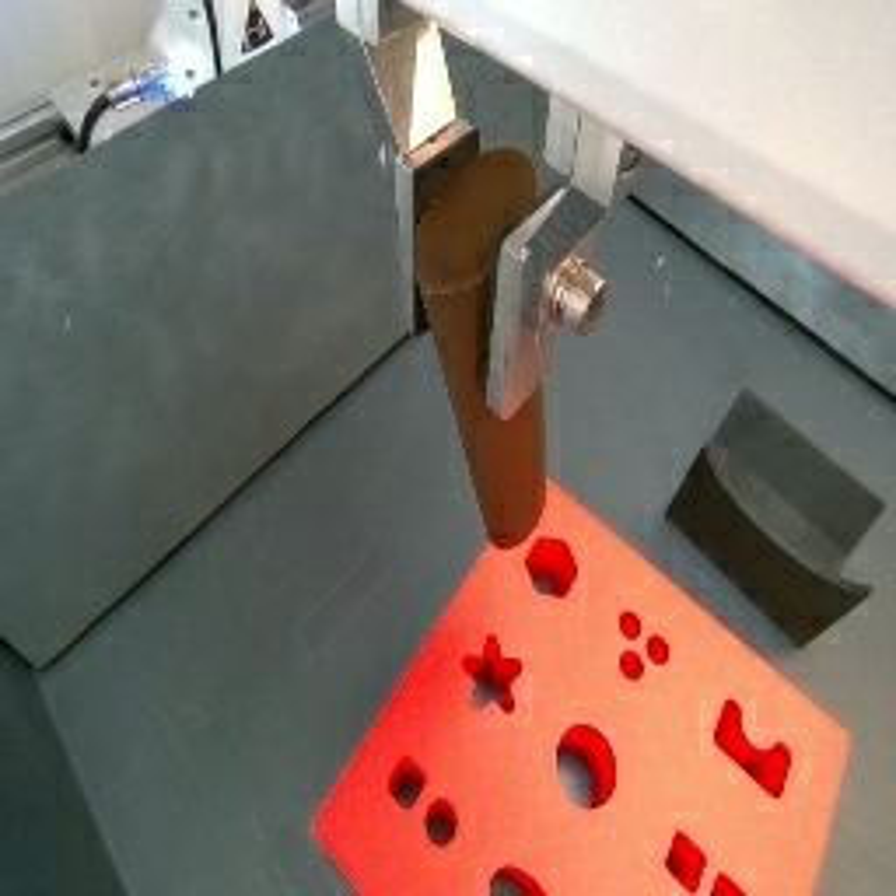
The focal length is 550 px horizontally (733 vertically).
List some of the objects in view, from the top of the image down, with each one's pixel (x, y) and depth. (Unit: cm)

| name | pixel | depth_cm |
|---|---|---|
| black curved block | [778, 516] | 43.7 |
| red board with holes | [572, 722] | 32.4 |

